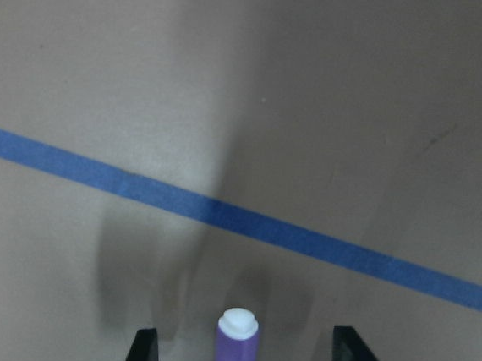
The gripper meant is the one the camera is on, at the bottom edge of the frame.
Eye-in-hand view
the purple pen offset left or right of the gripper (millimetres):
left by 4
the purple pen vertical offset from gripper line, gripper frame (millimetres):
up by 7
